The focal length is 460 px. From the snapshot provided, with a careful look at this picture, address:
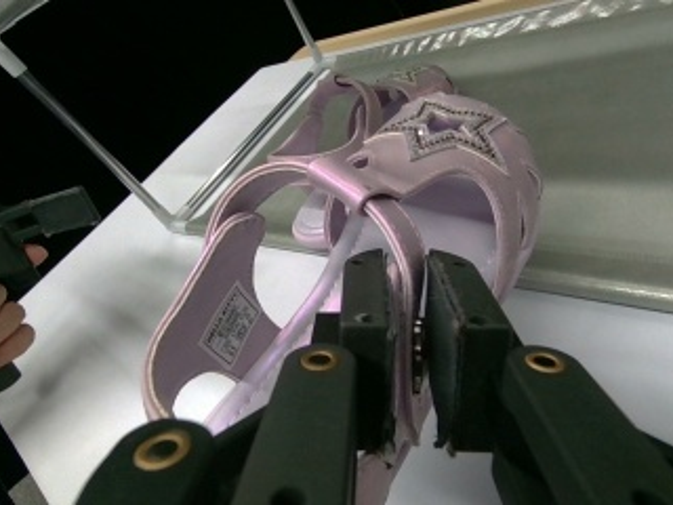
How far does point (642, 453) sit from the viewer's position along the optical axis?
0.05 m

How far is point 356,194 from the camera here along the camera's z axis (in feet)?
0.36

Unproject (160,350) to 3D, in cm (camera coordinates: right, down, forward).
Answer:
(-4.7, 2.7, 12.6)

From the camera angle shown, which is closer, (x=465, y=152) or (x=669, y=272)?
(x=465, y=152)

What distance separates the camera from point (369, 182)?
116mm

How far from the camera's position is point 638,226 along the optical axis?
0.20 meters

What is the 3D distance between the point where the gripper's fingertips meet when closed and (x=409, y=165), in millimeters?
35

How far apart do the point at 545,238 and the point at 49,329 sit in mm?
433

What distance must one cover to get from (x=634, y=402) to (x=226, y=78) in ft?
3.50

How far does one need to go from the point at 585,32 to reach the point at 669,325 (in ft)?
0.79

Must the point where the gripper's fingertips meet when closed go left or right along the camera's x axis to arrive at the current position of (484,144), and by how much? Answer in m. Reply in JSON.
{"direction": "right", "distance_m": 0.030}

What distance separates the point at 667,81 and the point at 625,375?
181 mm

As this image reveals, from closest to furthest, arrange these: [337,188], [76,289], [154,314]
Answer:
[337,188] → [154,314] → [76,289]

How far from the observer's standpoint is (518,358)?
0.226 feet

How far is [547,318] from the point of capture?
0.634 ft

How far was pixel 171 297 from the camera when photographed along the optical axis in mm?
361

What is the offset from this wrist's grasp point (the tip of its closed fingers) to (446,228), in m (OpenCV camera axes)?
(0.026, -0.018, 0.055)

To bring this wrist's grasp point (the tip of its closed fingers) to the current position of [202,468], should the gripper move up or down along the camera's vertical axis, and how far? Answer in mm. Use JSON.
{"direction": "down", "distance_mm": 17}

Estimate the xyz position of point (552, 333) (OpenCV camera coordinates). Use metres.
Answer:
(0.091, 0.034, 0.188)

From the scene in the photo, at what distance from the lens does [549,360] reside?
2.69 inches

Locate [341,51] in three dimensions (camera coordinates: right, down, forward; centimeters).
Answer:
(0.7, -23.4, 53.0)

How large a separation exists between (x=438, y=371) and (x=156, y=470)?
0.162ft

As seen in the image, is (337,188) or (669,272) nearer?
(337,188)

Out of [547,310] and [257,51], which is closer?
[547,310]

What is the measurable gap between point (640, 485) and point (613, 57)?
1.028 feet

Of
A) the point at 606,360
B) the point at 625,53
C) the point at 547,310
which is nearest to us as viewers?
the point at 606,360

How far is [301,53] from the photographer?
0.61 metres
